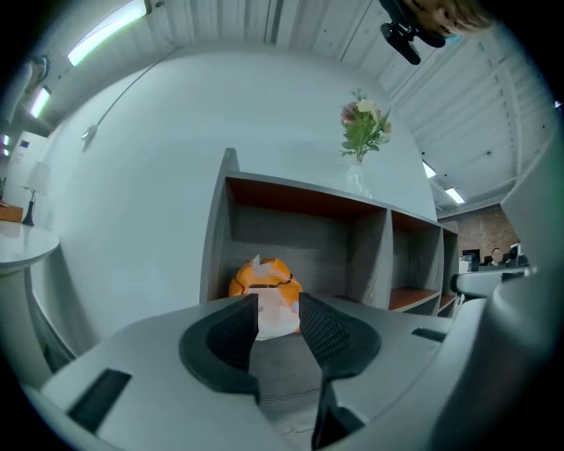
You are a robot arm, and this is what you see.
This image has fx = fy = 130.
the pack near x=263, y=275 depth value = 161 mm
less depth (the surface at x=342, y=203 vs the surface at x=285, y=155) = the surface at x=342, y=203
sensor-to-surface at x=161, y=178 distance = 288 mm
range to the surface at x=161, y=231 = 268 mm
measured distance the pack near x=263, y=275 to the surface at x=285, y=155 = 335 mm
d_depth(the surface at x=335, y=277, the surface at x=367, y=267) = 56 mm
